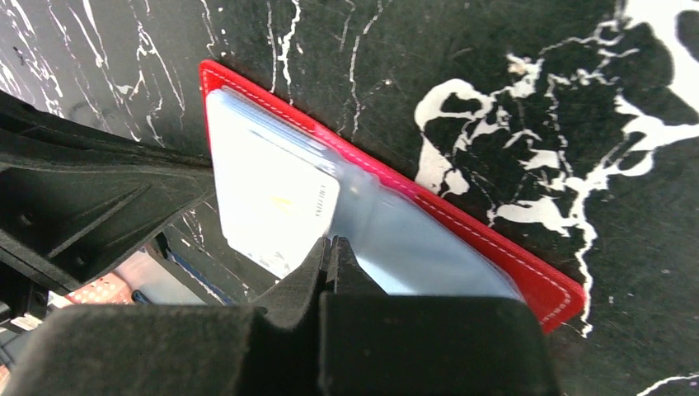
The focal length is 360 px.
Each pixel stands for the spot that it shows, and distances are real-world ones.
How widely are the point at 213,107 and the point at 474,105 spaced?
0.10 metres

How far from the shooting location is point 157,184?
0.548 ft

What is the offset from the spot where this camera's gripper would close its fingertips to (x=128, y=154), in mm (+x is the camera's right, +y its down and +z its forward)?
(-91, -38, 8)

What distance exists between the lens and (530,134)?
88mm

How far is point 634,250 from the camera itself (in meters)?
0.09

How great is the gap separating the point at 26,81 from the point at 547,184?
16.53 inches

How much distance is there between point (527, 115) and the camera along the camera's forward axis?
0.09m

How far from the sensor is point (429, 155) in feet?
0.36

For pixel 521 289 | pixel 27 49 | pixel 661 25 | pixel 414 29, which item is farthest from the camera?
pixel 27 49

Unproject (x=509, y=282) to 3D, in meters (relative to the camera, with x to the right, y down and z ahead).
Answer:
(0.051, 0.026, 0.113)

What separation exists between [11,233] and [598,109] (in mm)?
193

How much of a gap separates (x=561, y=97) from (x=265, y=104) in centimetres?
9.8

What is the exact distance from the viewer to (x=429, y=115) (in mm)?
101

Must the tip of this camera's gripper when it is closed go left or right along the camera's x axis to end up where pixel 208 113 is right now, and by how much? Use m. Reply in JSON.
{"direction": "left", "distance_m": 0.049}

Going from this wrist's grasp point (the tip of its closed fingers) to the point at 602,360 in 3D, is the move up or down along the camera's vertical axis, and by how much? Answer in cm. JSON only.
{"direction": "down", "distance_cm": 3.3}

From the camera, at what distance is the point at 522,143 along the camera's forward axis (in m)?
0.09

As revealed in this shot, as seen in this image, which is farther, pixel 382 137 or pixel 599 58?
pixel 382 137

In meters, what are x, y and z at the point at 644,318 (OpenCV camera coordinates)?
(0.081, 0.032, 0.097)

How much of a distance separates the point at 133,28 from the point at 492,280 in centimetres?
18.9

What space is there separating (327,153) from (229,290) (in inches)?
9.11

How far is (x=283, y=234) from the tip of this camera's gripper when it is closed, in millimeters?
27

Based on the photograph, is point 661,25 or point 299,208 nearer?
point 661,25

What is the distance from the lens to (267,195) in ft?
0.50

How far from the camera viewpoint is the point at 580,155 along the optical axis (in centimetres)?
8.3

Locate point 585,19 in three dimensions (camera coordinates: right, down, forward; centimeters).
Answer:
(4.6, -3.6, 6.9)

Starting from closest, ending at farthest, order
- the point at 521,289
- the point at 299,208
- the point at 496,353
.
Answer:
1. the point at 496,353
2. the point at 521,289
3. the point at 299,208
